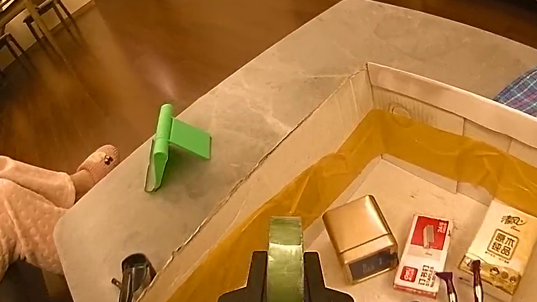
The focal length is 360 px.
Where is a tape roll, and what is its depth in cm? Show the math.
Position in the image: (284, 241)
Opposite edges: (266, 288), (303, 288)
Span in the image = 303 - 266 = 37 px
Actual span ≈ 1.0 cm
Distance from the camera = focal length * actual span / span in the image = 360 * 1.0 / 37 = 9.7 cm
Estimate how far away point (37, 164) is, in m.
1.61
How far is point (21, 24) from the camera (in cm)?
297.2
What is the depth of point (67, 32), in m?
3.17
